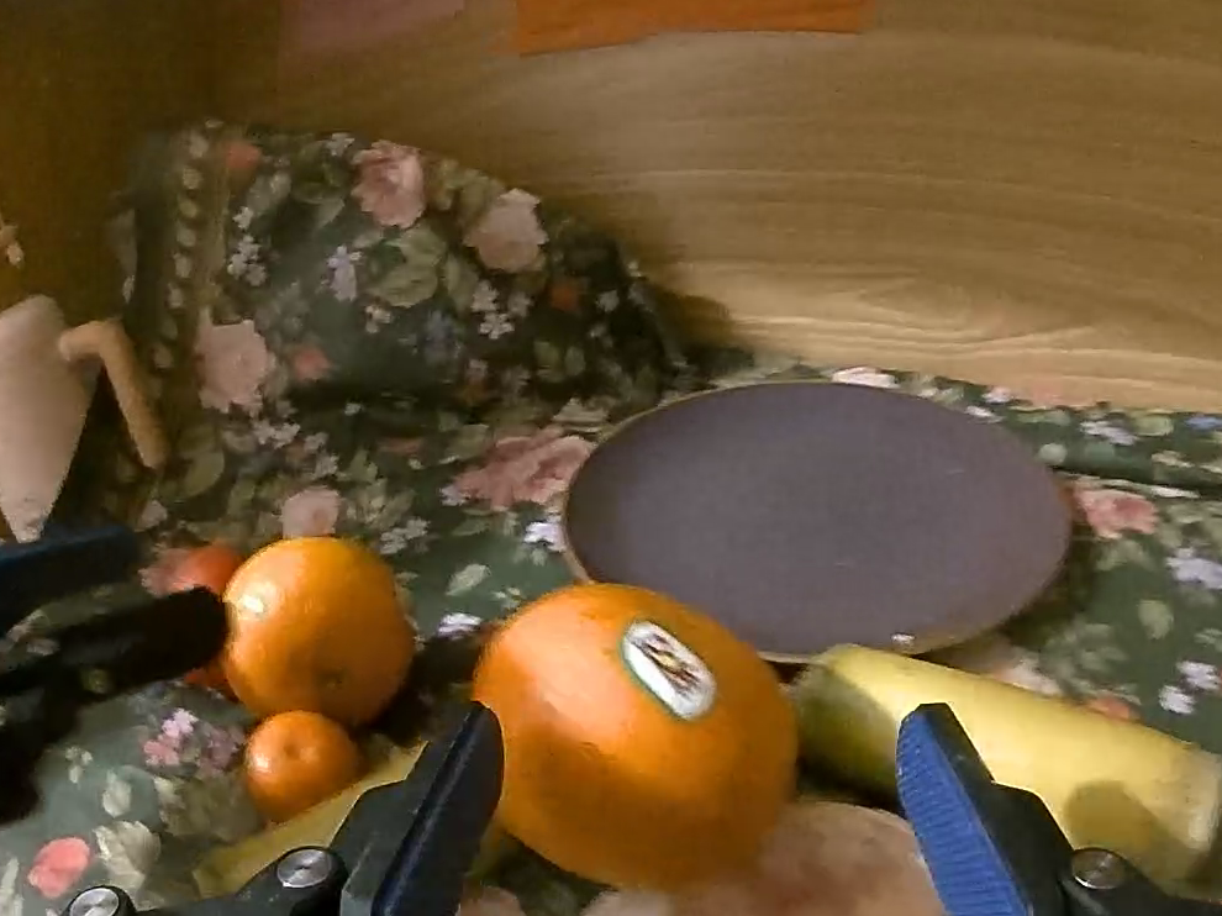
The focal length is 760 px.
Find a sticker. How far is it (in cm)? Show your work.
Pixel: (658, 658)
Opposite edges: (626, 630), (710, 708)
Size in pixels = sqrt((710 - 626)**2 + (708 - 630)**2) = 115 px
True size ~ 2.0 cm
Depth = focal length * true size / size in pixels = 760 * 2.0 / 115 = 13.2 cm
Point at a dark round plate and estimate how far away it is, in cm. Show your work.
Pixel: (810, 512)
Opposite edges: (564, 521), (1070, 521)
Size in pixels = 1070 - 564 = 506 px
True size ~ 19.0 cm
Depth = focal length * true size / size in pixels = 760 * 19.0 / 506 = 28.5 cm
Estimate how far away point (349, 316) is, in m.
0.357
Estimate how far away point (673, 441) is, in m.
0.342
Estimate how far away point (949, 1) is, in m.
0.296
